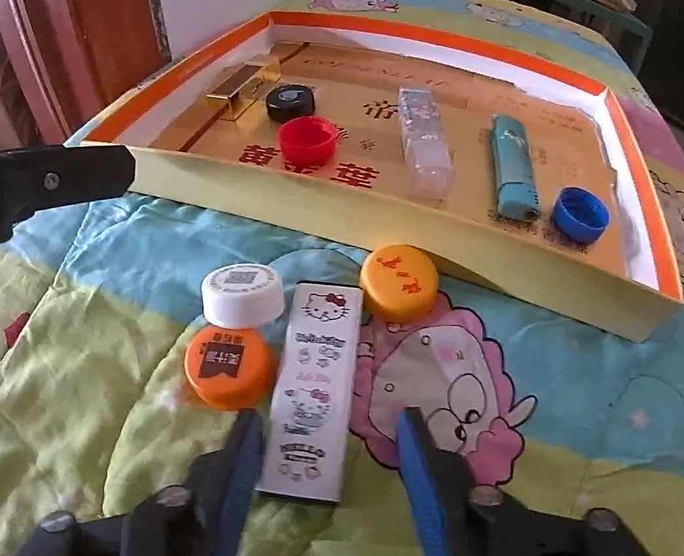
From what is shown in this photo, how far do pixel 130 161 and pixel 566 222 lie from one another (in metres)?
0.194

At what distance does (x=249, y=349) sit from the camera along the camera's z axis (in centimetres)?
13.2

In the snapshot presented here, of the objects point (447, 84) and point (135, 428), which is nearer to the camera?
point (135, 428)

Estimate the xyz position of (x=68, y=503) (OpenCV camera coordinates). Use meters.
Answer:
(-0.099, 0.079, 0.104)

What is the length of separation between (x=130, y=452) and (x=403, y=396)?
0.099 m

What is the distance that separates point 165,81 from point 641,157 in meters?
0.302

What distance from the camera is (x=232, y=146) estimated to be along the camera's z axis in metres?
0.221

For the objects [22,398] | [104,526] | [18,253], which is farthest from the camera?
[18,253]

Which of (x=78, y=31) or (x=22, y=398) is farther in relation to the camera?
(x=78, y=31)

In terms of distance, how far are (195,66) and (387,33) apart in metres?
0.159

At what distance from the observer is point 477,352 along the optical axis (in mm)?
143

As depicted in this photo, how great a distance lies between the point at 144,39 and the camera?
29.5cm

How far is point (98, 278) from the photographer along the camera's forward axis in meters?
0.163

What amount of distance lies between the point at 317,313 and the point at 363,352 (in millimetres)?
22

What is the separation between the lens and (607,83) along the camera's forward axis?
349mm

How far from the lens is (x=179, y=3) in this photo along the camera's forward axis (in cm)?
31.4

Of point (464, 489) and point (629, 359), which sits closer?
point (464, 489)

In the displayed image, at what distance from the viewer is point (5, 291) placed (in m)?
0.159

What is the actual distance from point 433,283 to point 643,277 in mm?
115

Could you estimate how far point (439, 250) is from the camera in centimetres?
15.7

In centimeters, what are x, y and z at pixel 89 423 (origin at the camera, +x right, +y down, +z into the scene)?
(-9.6, 5.3, 12.4)

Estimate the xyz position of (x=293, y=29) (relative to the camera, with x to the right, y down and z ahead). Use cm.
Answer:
(-4.2, -22.7, 31.7)

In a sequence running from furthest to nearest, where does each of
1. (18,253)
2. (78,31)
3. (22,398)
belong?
(78,31)
(18,253)
(22,398)
